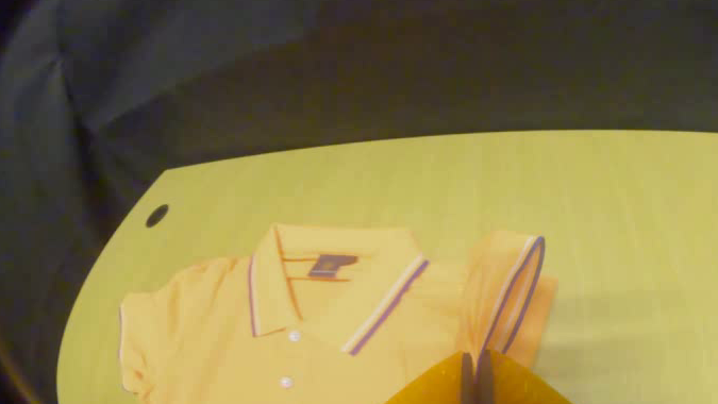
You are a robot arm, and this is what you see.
Relative to the camera, the table at pixel (697, 301) sits at a depth of fifteen centimetres.
The real-world distance between the table at pixel (697, 301) and point (457, 214) is approximately twenty-two centimetres.
The camera is separated from the shirt at pixel (303, 333) by twenty-five centimetres.
The camera depth at point (543, 51) is twenty-nine centimetres.
As the crow flies, point (363, 145) to the shirt at pixel (303, 333) is twenty-nine centimetres.
